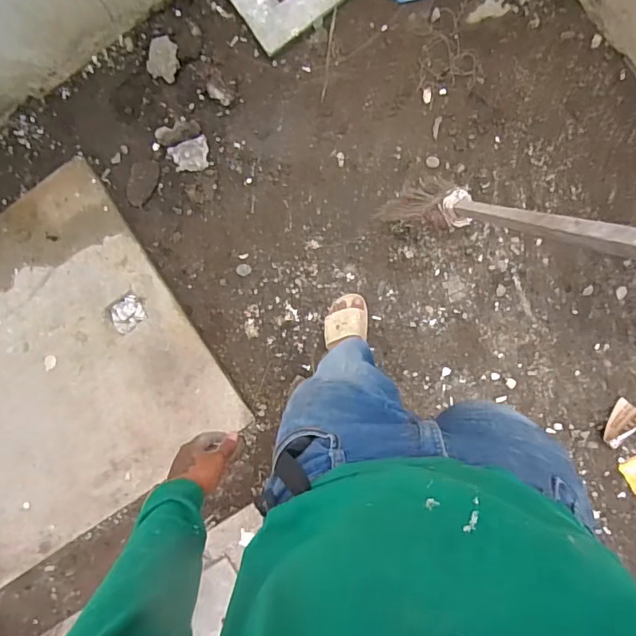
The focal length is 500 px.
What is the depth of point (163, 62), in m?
1.425
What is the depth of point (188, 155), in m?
1.468
